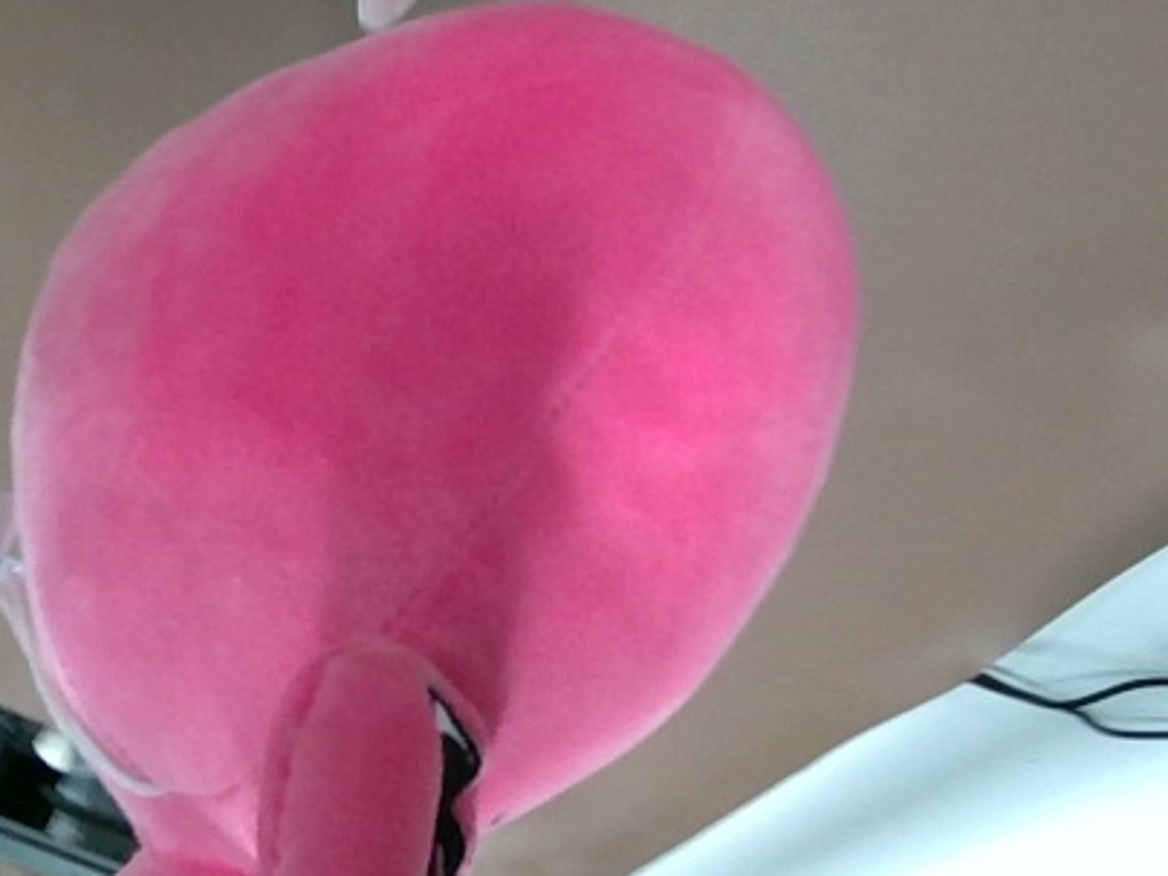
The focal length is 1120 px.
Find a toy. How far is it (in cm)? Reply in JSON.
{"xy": [432, 380], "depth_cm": 17.9}
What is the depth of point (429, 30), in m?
0.202
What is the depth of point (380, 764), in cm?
14.1
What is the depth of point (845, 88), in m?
0.507
